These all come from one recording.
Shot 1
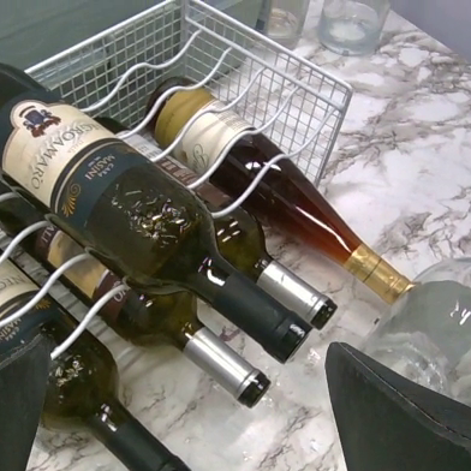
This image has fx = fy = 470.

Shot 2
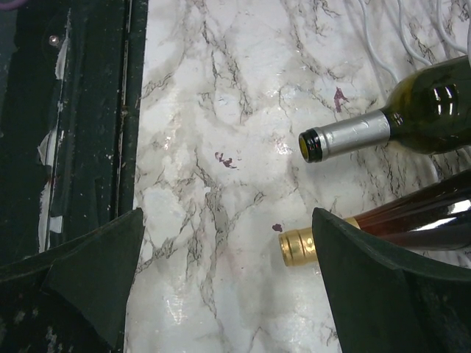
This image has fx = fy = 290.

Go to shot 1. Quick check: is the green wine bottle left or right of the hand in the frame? left
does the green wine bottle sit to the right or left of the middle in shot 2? right
